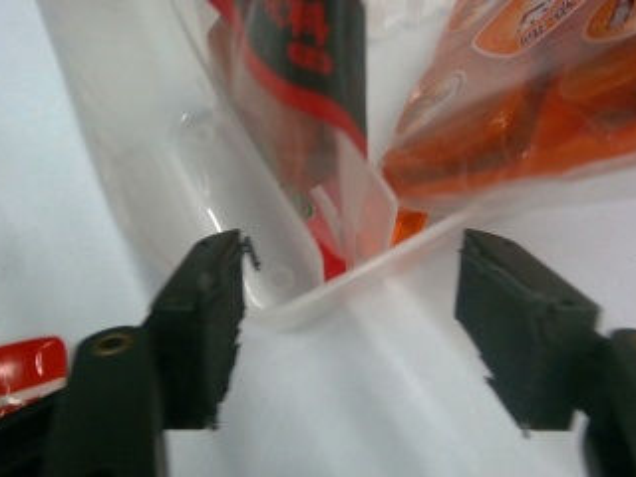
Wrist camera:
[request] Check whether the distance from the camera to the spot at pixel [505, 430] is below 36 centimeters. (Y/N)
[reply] Y
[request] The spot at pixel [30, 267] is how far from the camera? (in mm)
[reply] Close to 193 millimeters.
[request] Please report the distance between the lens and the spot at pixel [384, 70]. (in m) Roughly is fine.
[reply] Depth: 0.23 meters.
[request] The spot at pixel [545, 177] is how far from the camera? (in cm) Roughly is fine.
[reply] I'd estimate 13 centimeters.
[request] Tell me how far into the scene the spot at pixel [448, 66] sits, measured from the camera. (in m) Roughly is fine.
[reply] Around 0.19 meters.
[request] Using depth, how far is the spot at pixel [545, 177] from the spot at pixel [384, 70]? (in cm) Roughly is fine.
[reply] I'd say 13 centimeters.
